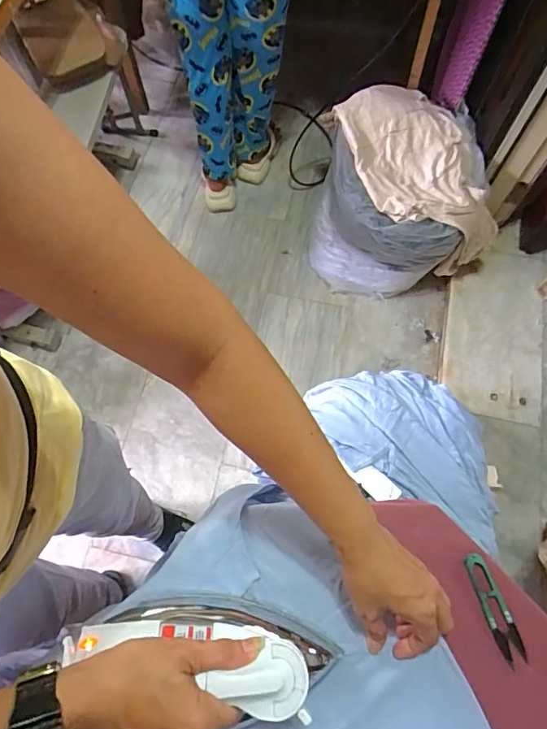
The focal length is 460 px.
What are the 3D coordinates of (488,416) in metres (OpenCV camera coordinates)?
(0.645, 0.156, 1.367)

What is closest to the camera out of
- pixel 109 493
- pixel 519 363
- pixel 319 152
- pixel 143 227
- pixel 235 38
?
pixel 143 227

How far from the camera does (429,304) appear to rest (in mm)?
1516

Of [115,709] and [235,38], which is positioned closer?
[115,709]

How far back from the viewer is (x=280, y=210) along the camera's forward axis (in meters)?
1.639

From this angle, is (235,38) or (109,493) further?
(235,38)

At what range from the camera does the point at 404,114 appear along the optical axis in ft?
4.148

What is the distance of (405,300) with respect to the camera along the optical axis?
1527 millimetres

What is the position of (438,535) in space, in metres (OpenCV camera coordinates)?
(0.178, 0.185, 0.489)

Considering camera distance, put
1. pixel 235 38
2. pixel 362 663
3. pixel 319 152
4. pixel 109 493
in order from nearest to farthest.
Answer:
pixel 362 663, pixel 109 493, pixel 235 38, pixel 319 152

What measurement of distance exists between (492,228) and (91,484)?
1.298 metres

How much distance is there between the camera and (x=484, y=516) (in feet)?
2.516

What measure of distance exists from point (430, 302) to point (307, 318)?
41.3cm

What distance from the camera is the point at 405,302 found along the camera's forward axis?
4.997 ft

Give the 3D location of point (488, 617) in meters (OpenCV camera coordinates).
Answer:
(0.217, 0.254, 0.456)

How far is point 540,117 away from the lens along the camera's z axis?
1.232m

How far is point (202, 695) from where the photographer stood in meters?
0.326

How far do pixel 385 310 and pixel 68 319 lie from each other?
1338mm

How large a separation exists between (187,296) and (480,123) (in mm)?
1437

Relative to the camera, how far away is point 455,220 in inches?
49.09

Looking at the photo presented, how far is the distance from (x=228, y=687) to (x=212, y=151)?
1.490 meters

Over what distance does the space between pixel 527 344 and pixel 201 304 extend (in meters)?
1.386

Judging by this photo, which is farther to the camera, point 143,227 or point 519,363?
point 519,363
